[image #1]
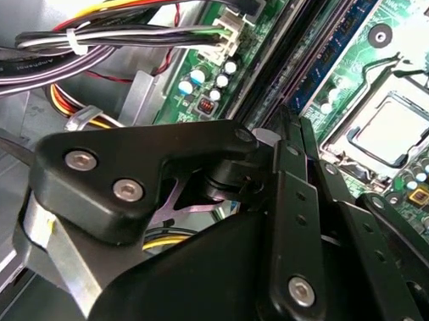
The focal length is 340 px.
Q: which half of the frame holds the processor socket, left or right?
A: right
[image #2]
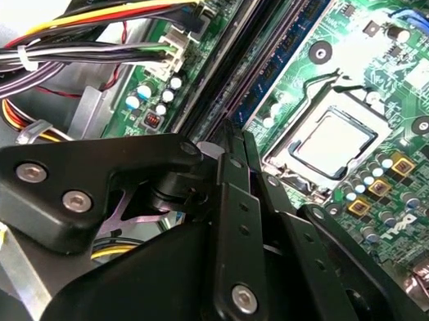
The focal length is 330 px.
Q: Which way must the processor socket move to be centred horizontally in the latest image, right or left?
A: left
